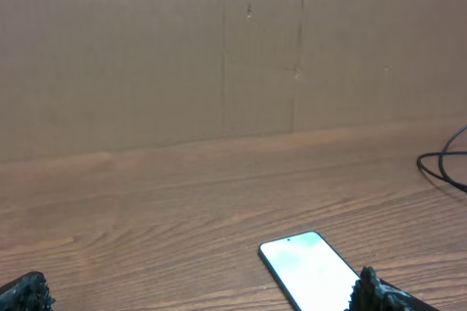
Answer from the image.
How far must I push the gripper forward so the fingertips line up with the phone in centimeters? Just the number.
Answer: 16.8
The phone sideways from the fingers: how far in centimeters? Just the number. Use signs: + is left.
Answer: -10.9
